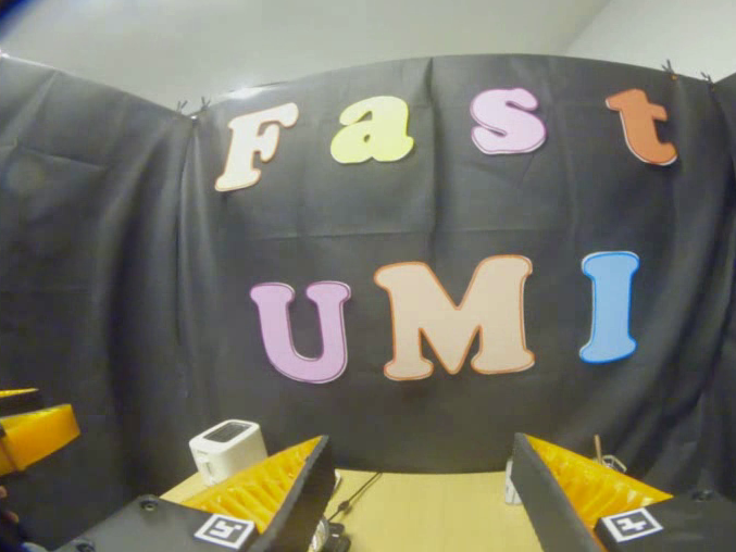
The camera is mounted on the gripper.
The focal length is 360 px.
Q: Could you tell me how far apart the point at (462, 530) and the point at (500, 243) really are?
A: 741 millimeters
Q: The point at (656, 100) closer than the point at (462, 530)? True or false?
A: false
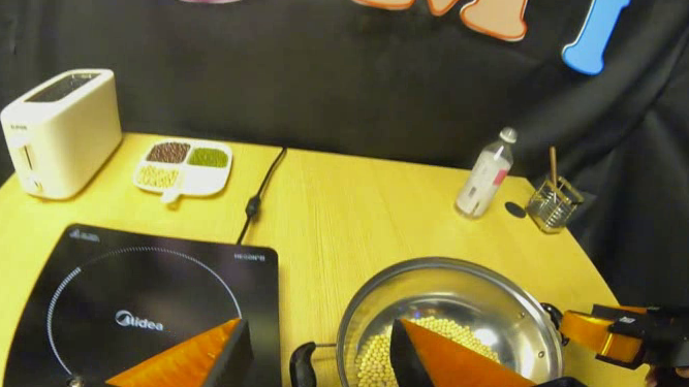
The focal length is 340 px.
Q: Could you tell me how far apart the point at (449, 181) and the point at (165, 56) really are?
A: 606 millimeters
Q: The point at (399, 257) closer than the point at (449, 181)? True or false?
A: true
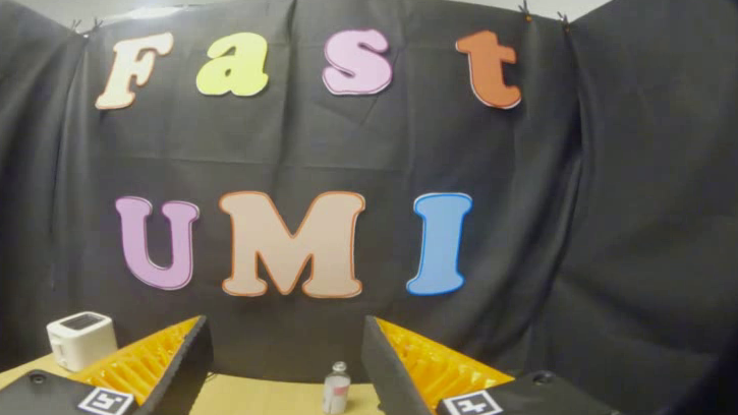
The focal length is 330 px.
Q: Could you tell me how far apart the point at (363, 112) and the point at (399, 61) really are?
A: 206 millimeters
